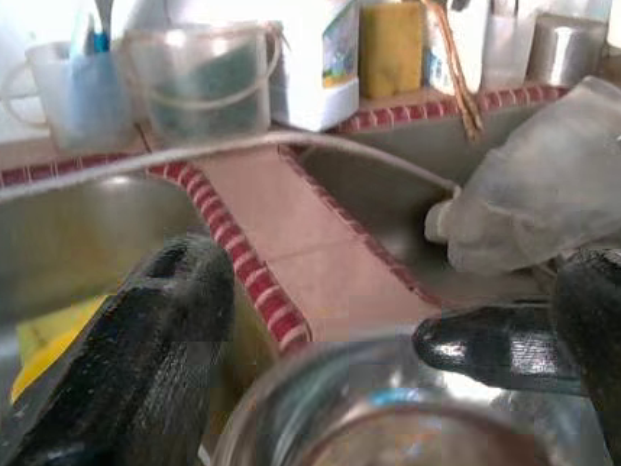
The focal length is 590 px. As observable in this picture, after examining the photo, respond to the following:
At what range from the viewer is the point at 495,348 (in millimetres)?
204

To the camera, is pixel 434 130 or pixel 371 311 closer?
pixel 371 311

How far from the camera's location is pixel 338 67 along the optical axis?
51.6 cm

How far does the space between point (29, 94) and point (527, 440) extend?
1.570ft

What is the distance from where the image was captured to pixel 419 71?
0.622 metres

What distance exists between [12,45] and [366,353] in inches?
16.65

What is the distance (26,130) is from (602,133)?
21.31 inches

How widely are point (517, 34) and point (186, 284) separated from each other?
0.633 m

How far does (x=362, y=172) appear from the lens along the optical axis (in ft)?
1.865

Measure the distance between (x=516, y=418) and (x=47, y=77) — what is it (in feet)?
1.369

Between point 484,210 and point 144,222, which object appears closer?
point 144,222

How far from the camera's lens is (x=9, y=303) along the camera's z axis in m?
0.498

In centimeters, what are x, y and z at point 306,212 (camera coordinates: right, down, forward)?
(-0.3, -1.5, 40.8)

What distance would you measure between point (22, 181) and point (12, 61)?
11.4 cm

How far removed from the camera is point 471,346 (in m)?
0.211

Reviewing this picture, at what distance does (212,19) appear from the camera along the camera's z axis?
0.549 metres

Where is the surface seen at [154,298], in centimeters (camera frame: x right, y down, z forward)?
(-2.0, 0.8, 7.7)

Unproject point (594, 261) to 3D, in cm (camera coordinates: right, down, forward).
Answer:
(4.7, 0.5, 9.2)

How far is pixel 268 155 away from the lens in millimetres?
490

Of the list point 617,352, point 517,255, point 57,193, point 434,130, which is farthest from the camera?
point 434,130

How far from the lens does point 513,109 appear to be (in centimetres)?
62.9

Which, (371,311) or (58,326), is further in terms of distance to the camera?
(58,326)

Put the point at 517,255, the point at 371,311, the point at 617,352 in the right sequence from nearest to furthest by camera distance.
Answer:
the point at 617,352 → the point at 371,311 → the point at 517,255
